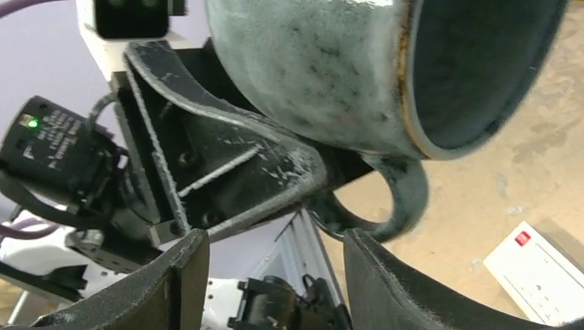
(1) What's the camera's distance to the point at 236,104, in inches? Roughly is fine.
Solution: roughly 9in
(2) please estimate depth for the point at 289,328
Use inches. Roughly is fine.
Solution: roughly 21in
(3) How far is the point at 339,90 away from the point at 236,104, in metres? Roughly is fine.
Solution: roughly 0.12m
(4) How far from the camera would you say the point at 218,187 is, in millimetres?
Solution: roughly 188mm
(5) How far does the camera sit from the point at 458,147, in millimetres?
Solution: roughly 128mm
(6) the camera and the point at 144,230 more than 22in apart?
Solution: no
